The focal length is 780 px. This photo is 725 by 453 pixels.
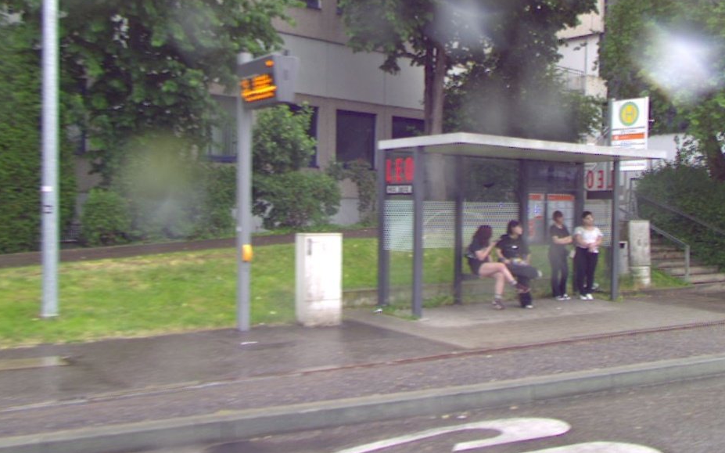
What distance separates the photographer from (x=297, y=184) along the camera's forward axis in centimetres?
1734

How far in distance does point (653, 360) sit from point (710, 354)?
2.36 ft

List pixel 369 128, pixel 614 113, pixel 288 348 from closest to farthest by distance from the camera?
1. pixel 288 348
2. pixel 614 113
3. pixel 369 128

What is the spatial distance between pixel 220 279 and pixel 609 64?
13.8 metres

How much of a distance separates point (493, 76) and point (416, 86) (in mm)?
2863

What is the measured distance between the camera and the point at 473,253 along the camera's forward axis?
39.9 ft

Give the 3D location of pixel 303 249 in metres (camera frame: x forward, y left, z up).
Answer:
(9.98, 0.76, -0.28)

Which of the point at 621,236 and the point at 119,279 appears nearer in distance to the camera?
the point at 119,279

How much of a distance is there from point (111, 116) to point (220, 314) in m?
6.92

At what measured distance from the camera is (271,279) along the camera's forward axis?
11.9 meters

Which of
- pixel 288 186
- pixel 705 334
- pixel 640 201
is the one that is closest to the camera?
pixel 705 334

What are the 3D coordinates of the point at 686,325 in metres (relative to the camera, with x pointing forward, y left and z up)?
(10.58, -4.41, -1.30)

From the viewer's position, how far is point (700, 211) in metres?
18.1

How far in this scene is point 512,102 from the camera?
80.3ft

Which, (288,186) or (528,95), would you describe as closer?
(288,186)

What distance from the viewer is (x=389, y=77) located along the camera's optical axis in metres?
25.5

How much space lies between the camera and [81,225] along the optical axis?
14351 mm

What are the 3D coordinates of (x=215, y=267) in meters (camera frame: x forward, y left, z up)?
(11.98, 2.27, -0.61)

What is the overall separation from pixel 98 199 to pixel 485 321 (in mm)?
7750

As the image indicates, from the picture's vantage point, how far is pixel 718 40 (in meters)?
15.6

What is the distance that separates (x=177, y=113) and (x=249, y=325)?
7.49 m

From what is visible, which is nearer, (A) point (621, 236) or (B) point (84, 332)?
(B) point (84, 332)

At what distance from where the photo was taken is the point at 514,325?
33.7 ft
